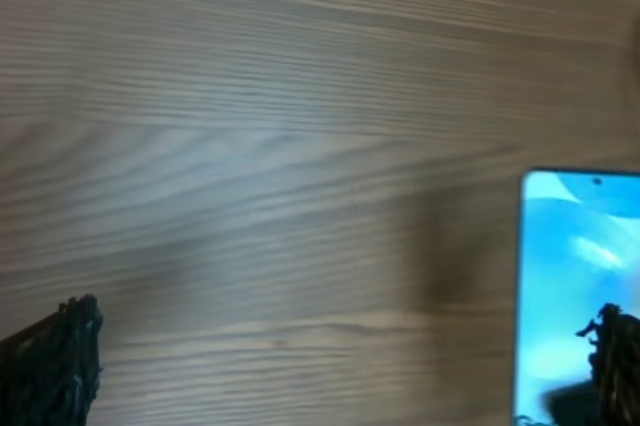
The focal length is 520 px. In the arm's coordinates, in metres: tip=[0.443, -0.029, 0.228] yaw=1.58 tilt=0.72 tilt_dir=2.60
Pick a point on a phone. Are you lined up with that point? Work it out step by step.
Phone: pixel (600, 216)
Spot straight below the gripper: (185, 257)
Gap right in the image: about 0.189 m
Gap up in the image: about 0.025 m
Image right, in the arm's axes = (cos(yaw), sin(yaw)) = (cos(1.58), sin(1.58)) = (-0.009, 1.000)
Image up, in the arm's axes = (-sin(yaw), cos(yaw)) = (-1.000, -0.009)
Move = gap right * image right + gap up * image up = 0.189 * (-0.009, 1.000) + 0.025 * (-1.000, -0.009) = (-0.027, 0.189) m
Target = tip + move = (0.443, -0.029) + (-0.027, 0.189) = (0.416, 0.160) m
Distance to move = sqrt((-0.027)^2 + 0.189^2) = 0.191 m
Lined up (within 0.02 m)? 0.191 >= 0.02, so no
